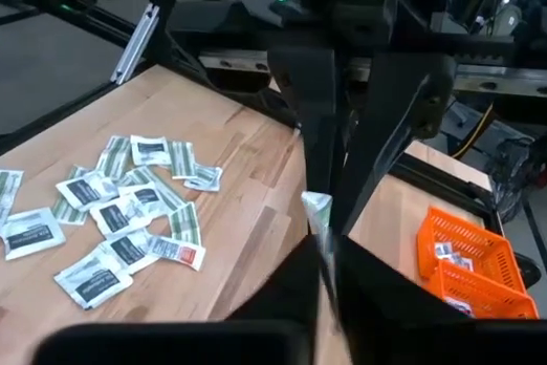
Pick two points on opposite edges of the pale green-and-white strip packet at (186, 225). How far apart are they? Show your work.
Actual size: about 3.3 cm
Edges: (171, 228), (198, 223)
Apparent size = sqrt((198 - 171)^2 + (228 - 223)^2) = 27 px
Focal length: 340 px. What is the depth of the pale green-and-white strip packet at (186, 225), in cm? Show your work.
Distance = focal length * actual size / apparent size = 340 * 3.3 / 27 = 41.6 cm
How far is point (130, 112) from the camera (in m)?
0.54
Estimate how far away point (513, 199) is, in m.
2.06
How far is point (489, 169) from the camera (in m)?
2.12
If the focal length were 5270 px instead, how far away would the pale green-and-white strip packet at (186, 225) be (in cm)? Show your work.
Distance = focal length * actual size / apparent size = 5270 * 3.3 / 27 = 644.1 cm
